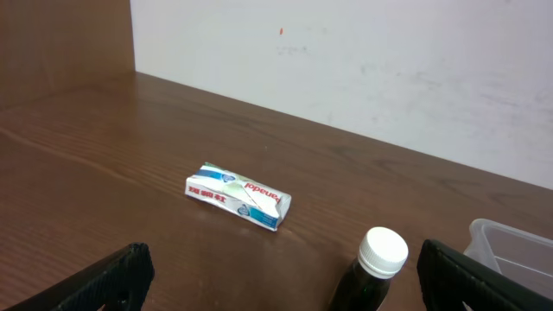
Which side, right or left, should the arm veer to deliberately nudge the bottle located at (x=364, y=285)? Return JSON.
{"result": "right"}
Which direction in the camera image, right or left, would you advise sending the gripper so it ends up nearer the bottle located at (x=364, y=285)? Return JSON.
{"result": "right"}
